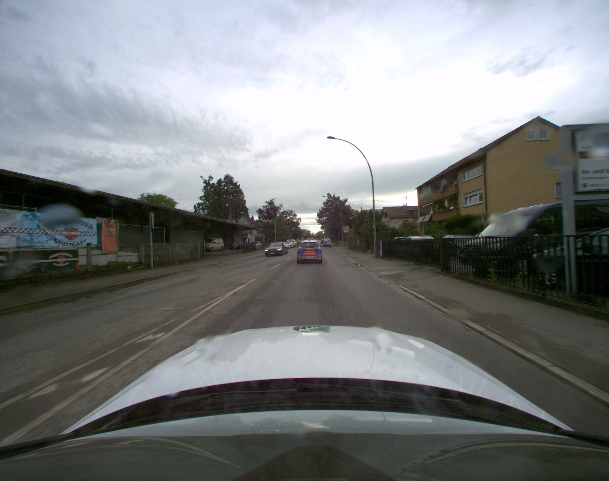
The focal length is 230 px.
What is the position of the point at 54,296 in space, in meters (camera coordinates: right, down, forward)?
(-7.69, 1.72, 6.90)

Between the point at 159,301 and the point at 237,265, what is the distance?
973cm

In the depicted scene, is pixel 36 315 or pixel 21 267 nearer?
pixel 36 315

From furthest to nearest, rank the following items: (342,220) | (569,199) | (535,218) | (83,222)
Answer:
(342,220), (83,222), (535,218), (569,199)

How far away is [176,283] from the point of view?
9.03 meters

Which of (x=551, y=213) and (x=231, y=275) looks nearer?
(x=551, y=213)

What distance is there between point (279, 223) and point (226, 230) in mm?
23024

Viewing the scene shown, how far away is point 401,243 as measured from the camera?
1365 centimetres

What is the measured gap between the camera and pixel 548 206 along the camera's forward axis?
7.35 m

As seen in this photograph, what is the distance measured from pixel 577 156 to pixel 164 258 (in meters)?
19.0

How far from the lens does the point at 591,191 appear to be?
4.89 meters

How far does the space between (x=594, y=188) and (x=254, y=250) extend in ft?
112

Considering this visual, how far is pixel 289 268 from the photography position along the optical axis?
12.2m

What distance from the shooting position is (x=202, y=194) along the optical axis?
218ft

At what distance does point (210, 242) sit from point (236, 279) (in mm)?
24954

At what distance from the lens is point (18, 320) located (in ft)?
16.3

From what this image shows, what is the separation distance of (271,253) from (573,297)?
22.4 metres

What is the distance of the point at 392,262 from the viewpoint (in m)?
13.3

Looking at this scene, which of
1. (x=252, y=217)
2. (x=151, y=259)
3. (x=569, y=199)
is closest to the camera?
(x=569, y=199)

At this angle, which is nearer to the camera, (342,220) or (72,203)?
(72,203)

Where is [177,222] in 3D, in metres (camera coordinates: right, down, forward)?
(-14.19, -1.77, 24.61)

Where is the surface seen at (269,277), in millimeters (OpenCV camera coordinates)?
(-1602, 1564, 9311)

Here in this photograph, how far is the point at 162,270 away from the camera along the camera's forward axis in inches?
495
